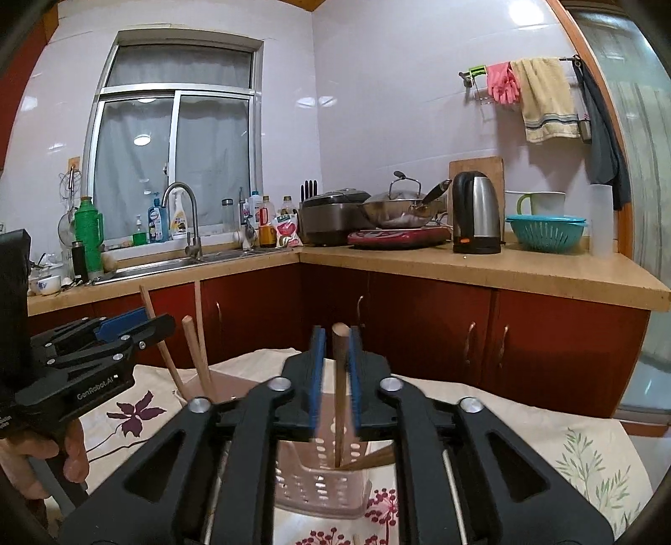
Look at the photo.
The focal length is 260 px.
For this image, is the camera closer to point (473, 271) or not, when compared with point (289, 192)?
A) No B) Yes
B
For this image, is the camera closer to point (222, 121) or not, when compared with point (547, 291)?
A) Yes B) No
B
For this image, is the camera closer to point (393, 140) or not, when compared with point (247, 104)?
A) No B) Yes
B
